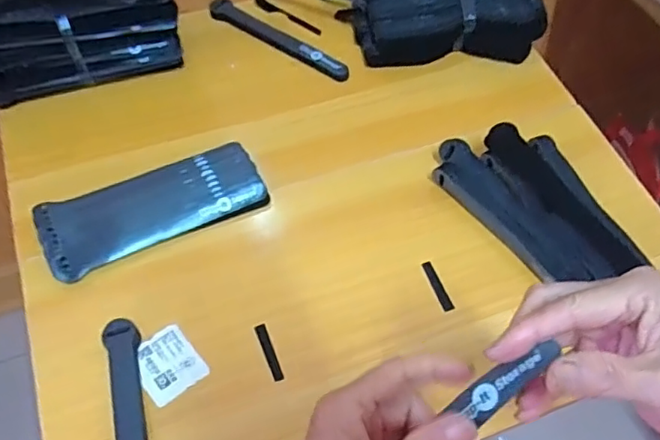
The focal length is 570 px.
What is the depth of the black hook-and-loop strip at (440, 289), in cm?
52.1
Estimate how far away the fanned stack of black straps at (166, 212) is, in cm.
53.9
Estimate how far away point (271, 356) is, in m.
0.480
